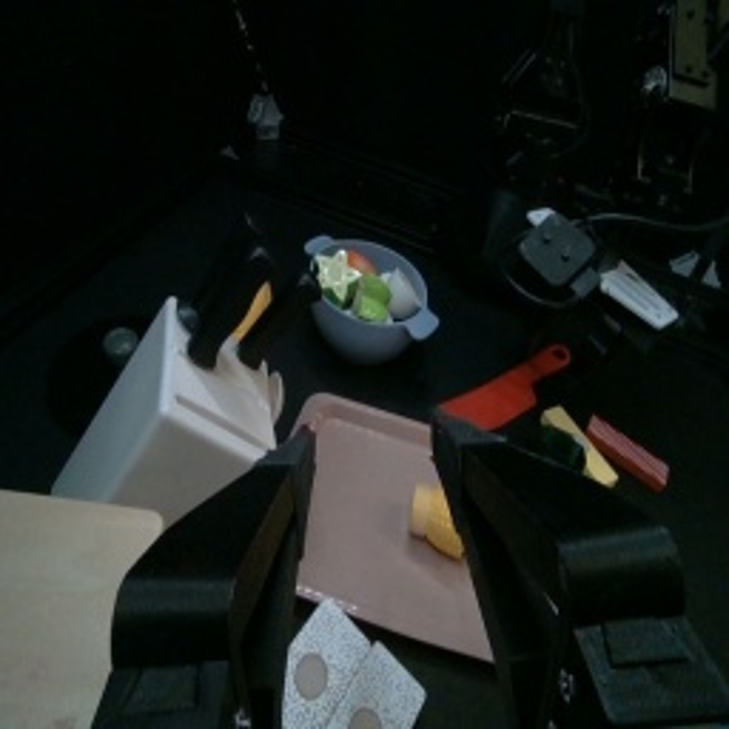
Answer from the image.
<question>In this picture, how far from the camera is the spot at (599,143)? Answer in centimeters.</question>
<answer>It's roughly 75.7 cm from the lens.</answer>
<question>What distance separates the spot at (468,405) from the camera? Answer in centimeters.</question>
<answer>Estimated at 50.1 cm.</answer>
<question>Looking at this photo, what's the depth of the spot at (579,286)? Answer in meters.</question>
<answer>0.350 m or so.</answer>
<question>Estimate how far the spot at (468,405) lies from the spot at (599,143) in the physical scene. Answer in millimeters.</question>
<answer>That's roughly 499 mm.</answer>
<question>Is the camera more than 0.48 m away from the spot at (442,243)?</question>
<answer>yep</answer>
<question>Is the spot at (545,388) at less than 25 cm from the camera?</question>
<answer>nope</answer>
